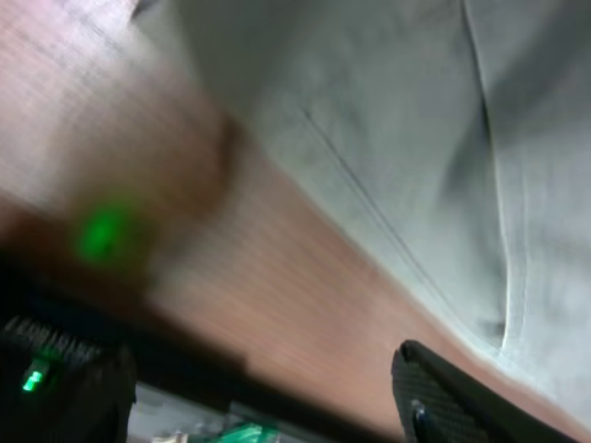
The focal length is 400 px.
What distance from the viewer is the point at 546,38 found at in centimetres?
9.9

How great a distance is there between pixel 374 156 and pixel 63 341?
144 mm

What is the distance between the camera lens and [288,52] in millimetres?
98

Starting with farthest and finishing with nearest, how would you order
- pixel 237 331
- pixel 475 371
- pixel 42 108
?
pixel 475 371 → pixel 237 331 → pixel 42 108

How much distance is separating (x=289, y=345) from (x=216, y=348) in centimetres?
4.0

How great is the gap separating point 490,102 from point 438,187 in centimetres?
3.1

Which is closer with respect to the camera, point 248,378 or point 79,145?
point 79,145

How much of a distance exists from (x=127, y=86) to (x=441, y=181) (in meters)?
0.10

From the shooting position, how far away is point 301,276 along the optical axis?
16.6 cm

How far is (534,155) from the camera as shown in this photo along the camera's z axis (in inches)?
4.88

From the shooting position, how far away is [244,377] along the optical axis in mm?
234

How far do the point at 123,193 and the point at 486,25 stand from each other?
114 mm

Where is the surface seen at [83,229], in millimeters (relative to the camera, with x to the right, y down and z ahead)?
(-79, 3, 142)

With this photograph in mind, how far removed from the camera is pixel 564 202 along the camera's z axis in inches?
5.44

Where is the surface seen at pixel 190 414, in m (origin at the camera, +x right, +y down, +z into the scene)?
(-0.054, 0.098, 0.199)

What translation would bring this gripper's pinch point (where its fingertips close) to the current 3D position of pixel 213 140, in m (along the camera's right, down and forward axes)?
(-0.016, -0.058, 0.022)

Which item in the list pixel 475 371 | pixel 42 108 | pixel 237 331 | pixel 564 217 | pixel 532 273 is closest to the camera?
pixel 42 108

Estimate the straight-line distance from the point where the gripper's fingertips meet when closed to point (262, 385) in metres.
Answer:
0.16

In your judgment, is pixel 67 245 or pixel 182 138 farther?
pixel 67 245

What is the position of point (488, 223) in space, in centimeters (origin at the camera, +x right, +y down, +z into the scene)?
(6.7, 0.1, 14.5)

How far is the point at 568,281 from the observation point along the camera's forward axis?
171 mm

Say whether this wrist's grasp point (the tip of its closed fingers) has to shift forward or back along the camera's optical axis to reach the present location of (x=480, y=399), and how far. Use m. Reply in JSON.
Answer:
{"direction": "back", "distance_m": 0.027}

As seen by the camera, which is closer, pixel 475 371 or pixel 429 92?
pixel 429 92

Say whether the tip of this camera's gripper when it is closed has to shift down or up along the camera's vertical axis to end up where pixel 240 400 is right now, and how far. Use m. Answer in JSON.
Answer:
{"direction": "down", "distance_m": 0.069}

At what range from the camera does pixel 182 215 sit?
0.454ft

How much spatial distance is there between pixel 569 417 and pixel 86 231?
32.5 cm

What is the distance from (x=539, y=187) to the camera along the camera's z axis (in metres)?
0.13
